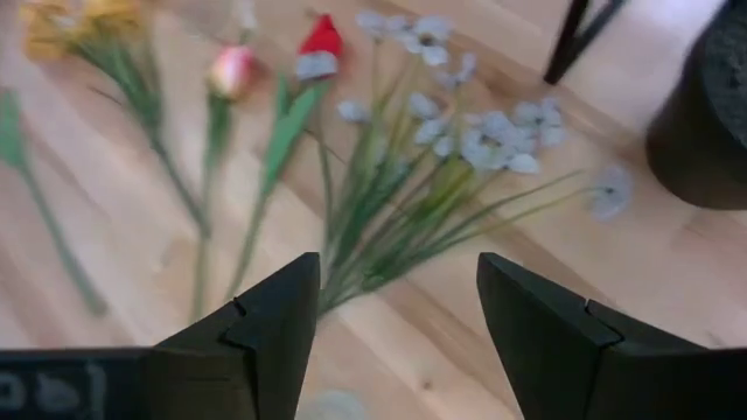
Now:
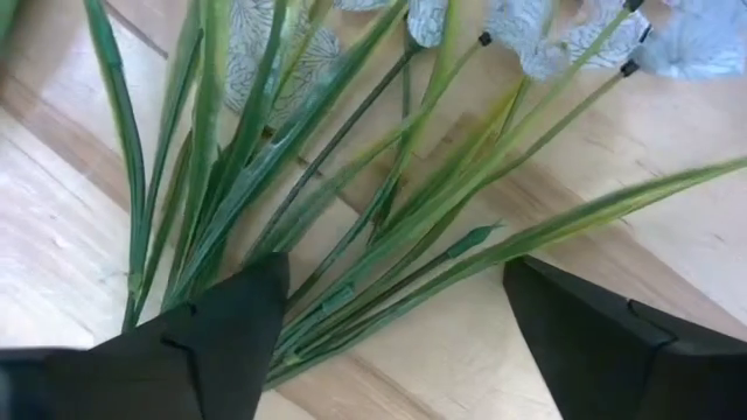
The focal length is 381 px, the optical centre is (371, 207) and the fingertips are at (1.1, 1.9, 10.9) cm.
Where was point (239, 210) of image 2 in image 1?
[369, 217]
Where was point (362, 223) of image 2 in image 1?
[409, 220]
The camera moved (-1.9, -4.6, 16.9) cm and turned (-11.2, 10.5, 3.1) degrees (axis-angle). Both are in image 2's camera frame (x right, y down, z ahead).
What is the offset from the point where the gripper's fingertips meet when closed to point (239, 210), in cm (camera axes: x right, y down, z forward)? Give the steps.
Same point in image 1: (369, 217)
Lens distortion: small
Corrected for the turn = (369, 217) rotated by (11.2, -10.5, -3.1) degrees = (296, 143)
Parallax in y = 143 - 210 = -67 px
Pixels from centre = 143 - 207 = -64 px
Depth = (focal length × move down - pixels from centre × move ahead) / parallax = (381 × (-4.6) - (-64) × 16.9) / (-67) = (-1752.6 - (-1081.6)) / (-67) = -671 / (-67) = 10.0 cm
Right of the camera = (x - centre x) × depth / focal length = (239 - 371) × 10.0 / 381 = -3.5 cm
Down from the camera = (y - centre y) × depth / focal length = (210 - 207) × 10.0 / 381 = 0.1 cm
From the fingertips = (right, down, depth) - fingertips = (-3.5, 0.1, 10.0) - (1.1, 1.9, 10.9) = (-4.6, -1.8, -0.9) cm
Between the fingers? no
